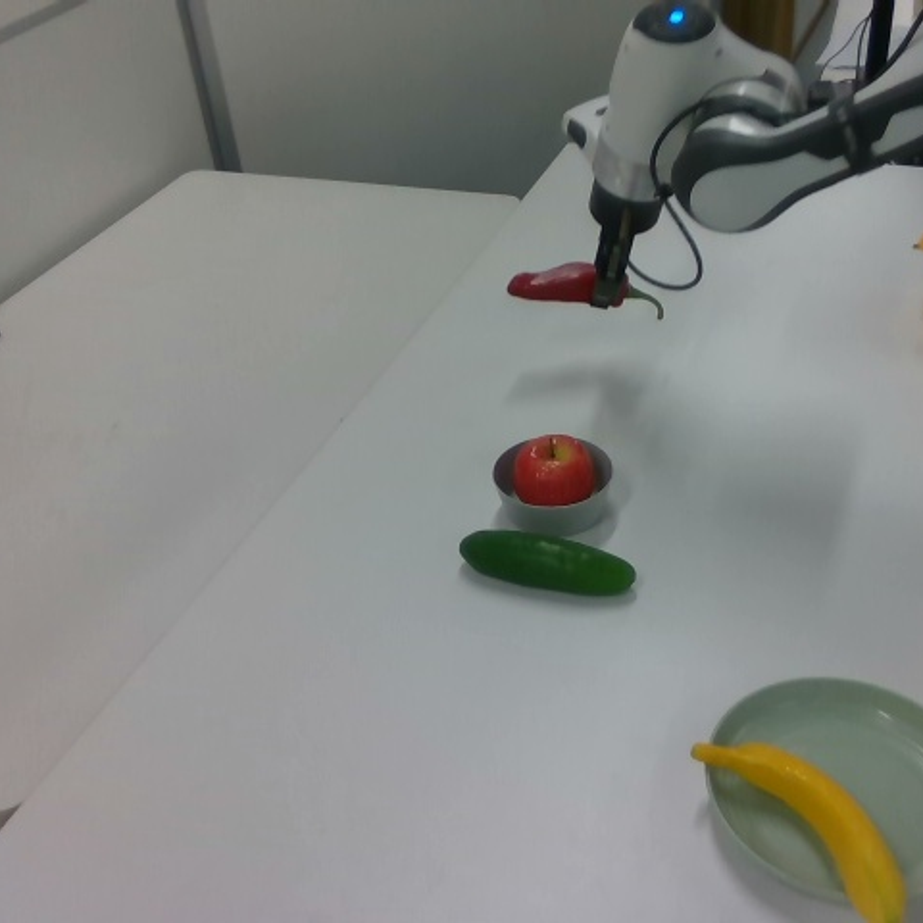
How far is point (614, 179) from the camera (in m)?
1.138
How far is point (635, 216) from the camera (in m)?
1.177
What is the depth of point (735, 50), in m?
1.035
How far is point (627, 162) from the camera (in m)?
1.113
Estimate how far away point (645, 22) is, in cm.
103.0
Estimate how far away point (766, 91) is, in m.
1.034
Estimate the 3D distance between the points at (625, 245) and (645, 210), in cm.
4.9
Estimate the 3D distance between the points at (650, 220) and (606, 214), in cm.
4.6
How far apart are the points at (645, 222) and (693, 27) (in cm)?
21.8
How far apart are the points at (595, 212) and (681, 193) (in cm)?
17.8
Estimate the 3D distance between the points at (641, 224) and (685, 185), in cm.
16.7
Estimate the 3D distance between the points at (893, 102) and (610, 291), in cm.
39.5
